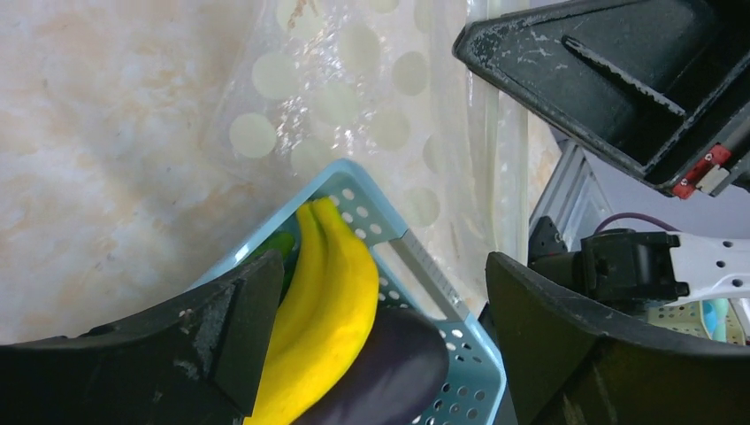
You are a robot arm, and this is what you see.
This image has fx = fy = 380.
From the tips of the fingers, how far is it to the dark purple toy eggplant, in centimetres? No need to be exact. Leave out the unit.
12
